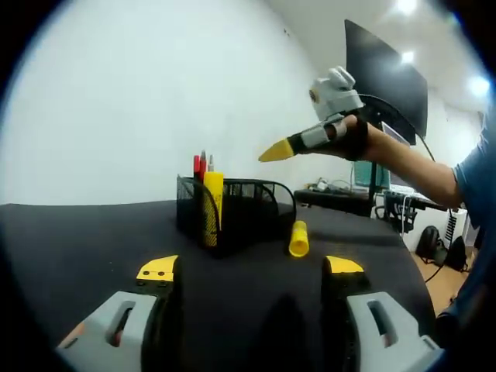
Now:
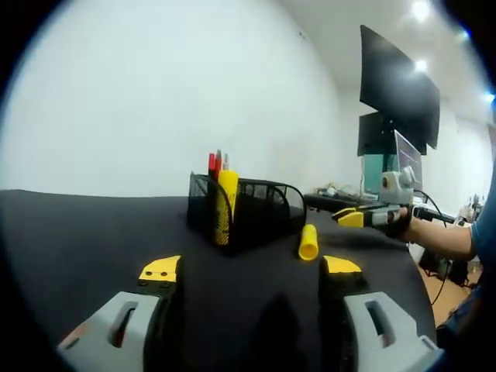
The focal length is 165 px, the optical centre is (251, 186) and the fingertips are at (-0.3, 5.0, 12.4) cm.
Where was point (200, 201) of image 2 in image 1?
[187, 203]
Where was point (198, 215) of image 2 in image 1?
[186, 218]
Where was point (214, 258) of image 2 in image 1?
[205, 260]
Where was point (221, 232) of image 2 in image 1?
[209, 233]
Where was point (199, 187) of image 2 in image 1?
[186, 189]
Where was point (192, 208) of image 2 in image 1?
[180, 211]
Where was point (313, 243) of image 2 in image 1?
[303, 239]
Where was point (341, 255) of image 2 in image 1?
[336, 252]
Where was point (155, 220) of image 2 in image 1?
[145, 224]
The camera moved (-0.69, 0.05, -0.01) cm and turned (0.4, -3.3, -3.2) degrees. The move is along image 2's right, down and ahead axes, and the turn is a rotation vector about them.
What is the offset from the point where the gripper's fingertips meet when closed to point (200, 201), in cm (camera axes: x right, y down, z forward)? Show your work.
Same point in image 1: (187, 203)
Lens distortion: small
Without the rotation = (187, 203) rotated by (-0.4, 3.3, 3.2) degrees = (197, 201)
Shift in x = 197 - 200 = -3 px, too small to triangulate
Estimated depth: about 26.9 cm
Right of the camera: about -8.7 cm
Down from the camera: about 2.5 cm
From the fingertips = (right, down, depth) - fingertips = (-8.7, 2.5, 26.9) - (-0.3, 5.0, 12.4) = (-8.4, -2.5, 14.5) cm
Between the fingers? no
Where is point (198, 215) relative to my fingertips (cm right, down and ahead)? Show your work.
Same point in image 1: (186, 218)
Lens distortion: small
Without the rotation = (186, 218) rotated by (-0.4, 3.3, 3.2) degrees = (195, 215)
Shift in x = 195 - 198 = -3 px, too small to triangulate
Estimated depth: about 28.0 cm
Right of the camera: about -9.6 cm
Down from the camera: about 5.3 cm
From the fingertips = (right, down, depth) - fingertips = (-9.6, 5.3, 28.0) - (-0.3, 5.0, 12.4) = (-9.3, 0.3, 15.6) cm
Between the fingers? no
